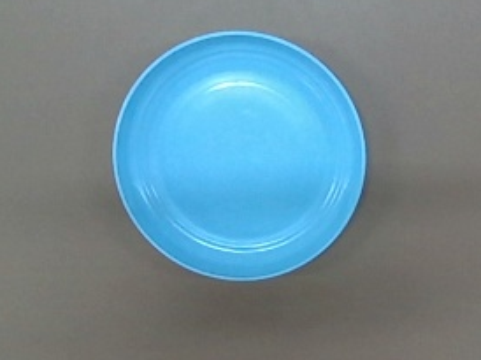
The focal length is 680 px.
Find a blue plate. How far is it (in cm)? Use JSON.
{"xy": [239, 148], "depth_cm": 54.5}
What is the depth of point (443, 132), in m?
0.550
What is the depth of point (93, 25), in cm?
53.1
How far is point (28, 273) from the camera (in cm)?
57.3
